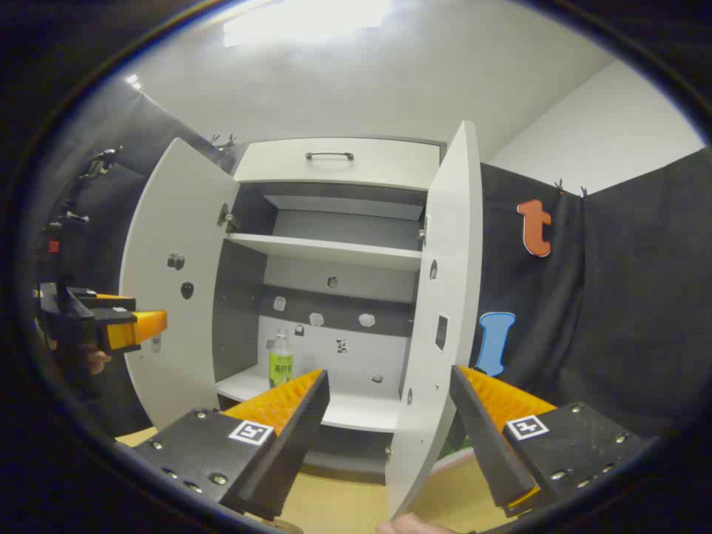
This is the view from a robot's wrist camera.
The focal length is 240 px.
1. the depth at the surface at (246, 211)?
approx. 57.7 cm
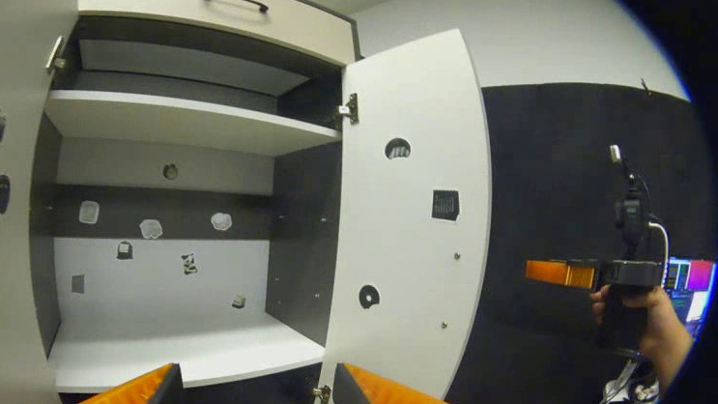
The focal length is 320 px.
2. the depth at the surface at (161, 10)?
approx. 29.9 cm
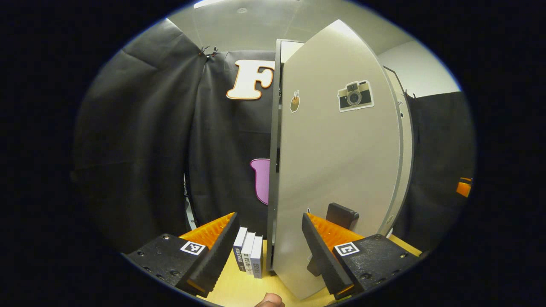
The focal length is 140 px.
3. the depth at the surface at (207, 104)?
approx. 60.3 cm
